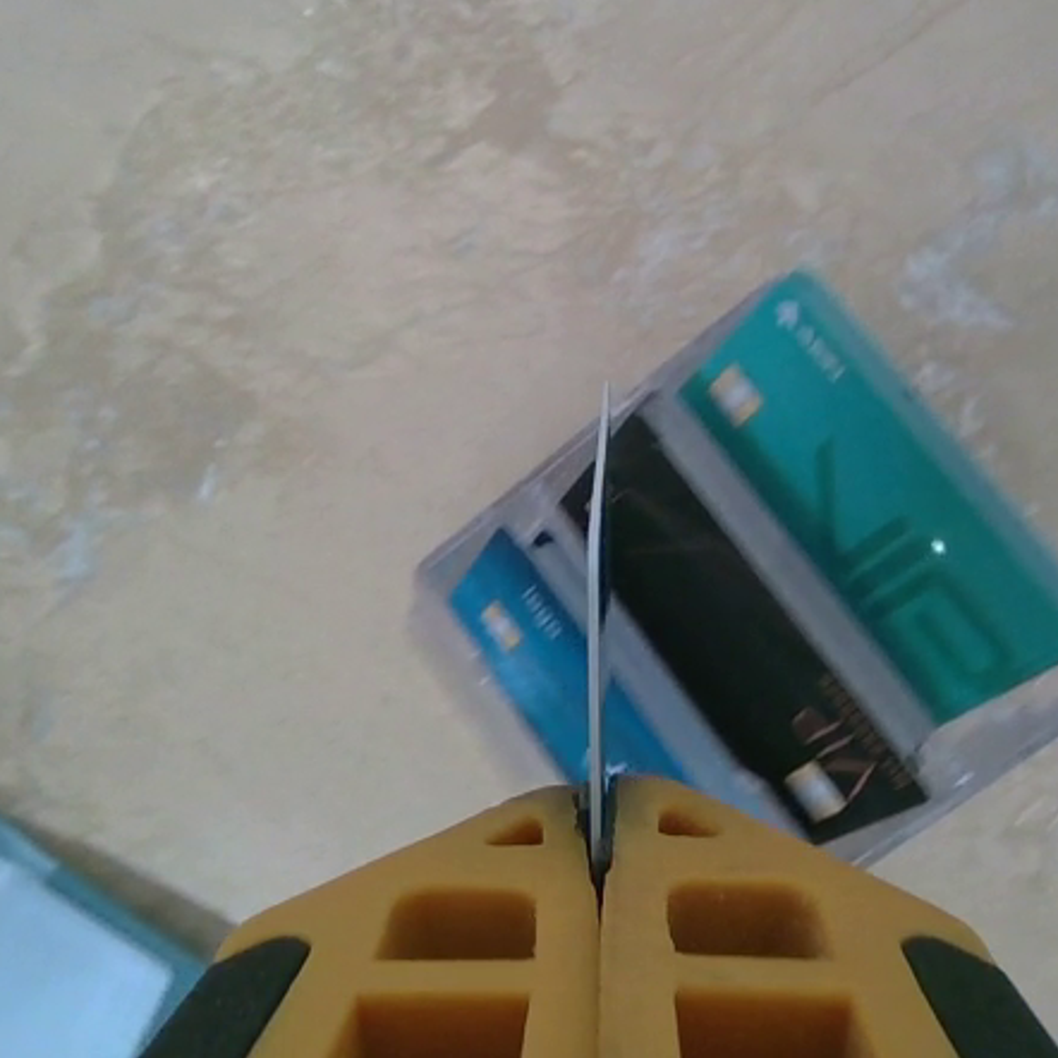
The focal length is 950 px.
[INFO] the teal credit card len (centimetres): 8.7
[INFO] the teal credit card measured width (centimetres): 3.5
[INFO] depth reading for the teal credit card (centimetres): 17.8
